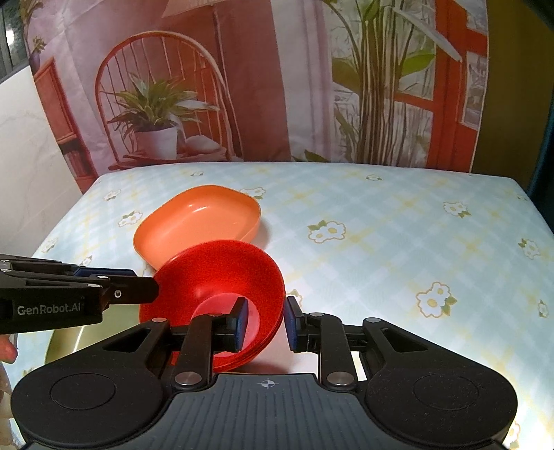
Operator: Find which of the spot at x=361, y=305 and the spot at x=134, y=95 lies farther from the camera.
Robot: the spot at x=134, y=95
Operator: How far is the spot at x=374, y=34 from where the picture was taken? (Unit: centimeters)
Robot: 30.2 cm
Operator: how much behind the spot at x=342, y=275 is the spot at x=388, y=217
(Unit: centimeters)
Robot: 5.0 cm
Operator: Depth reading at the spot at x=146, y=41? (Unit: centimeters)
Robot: 39.6 cm
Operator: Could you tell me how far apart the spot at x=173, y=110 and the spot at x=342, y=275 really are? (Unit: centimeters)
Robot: 51.9 cm
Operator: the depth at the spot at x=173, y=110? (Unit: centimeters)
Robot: 51.9 cm
